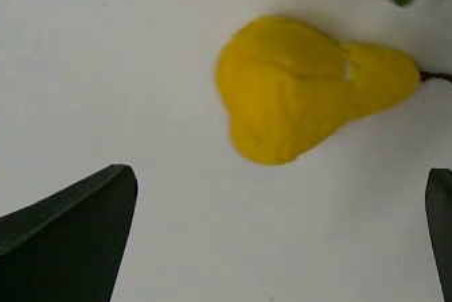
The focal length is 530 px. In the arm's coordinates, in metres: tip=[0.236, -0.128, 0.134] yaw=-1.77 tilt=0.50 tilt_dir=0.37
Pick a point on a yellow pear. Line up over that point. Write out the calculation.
Yellow pear: pixel (293, 84)
Spot straight below the gripper: (337, 80)
Error right in the image ≈ -0.014 m
Error up in the image ≈ 0.002 m
Image right, in the arm's axes = (cos(yaw), sin(yaw)) = (cos(-1.77), sin(-1.77)) = (-0.198, -0.980)
Image up, in the arm's axes = (-sin(yaw), cos(yaw)) = (0.980, -0.198)
Move = error right × image right + error up × image up = -0.014 × (-0.198, -0.980) + 0.002 × (0.980, -0.198) = (0.005, 0.013) m
New position = tip + move = (0.236, -0.128) + (0.005, 0.013) = (0.241, -0.115) m
Distance to move = √(0.005² + 0.013²) = 0.014 m
Lined up before moving (within 0.02 m)? 0.014 < 0.02, so yes
